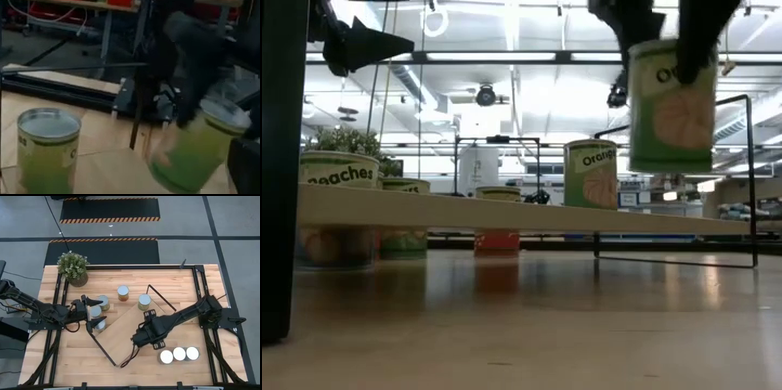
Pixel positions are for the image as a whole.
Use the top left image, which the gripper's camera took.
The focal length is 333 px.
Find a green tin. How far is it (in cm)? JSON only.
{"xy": [46, 159], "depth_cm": 33.2}
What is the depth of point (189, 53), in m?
0.274
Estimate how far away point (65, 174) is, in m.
0.348
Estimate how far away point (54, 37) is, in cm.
464.4
